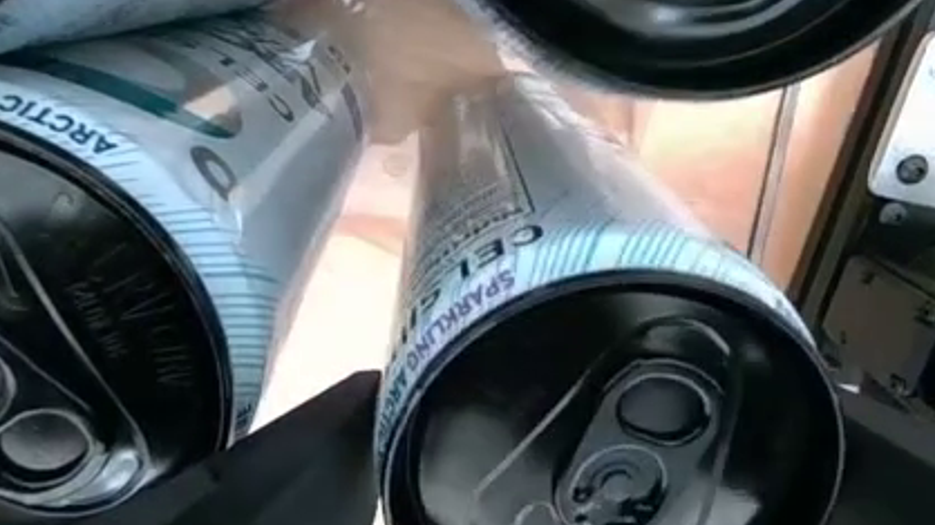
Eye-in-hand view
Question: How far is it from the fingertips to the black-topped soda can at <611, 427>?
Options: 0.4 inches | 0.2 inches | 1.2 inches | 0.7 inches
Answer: 1.2 inches

